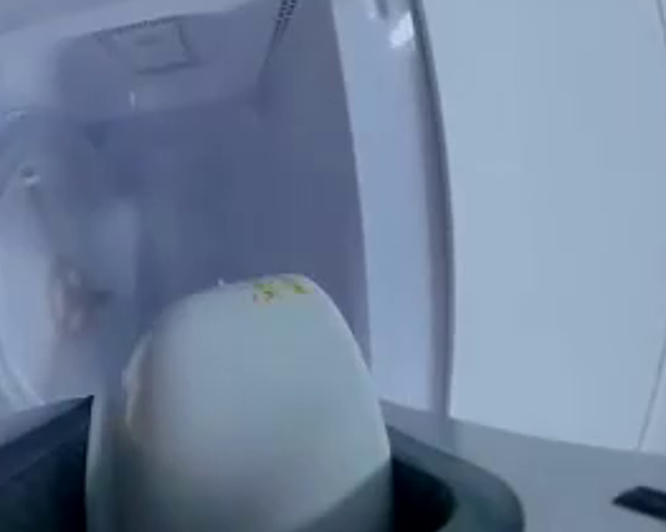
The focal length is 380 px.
**Question:** Is the bowl at (244, 426) nearer to the point the photo was taken from than the microwave at (140, 150)?
(A) Yes
(B) No
**Answer:** A

**Question:** Distance of the round turntable at (26, 285) from the lens?
(A) 11 inches
(B) 6 inches
**Answer:** B

**Question:** If I'm looking through this camera, how far away is the spot at pixel (206, 133)?
(A) 2 inches
(B) 4 inches
(C) 7 inches
(D) 13 inches
**Answer:** D

**Question:** The bowl at (244, 426) and the round turntable at (26, 285): distance?
(A) 2 inches
(B) 4 inches
(C) 6 inches
(D) 3 inches
**Answer:** C

**Question:** The spot at pixel (49, 345) or the spot at pixel (401, 87): which one is nearer the camera?
(A) the spot at pixel (49, 345)
(B) the spot at pixel (401, 87)
**Answer:** B

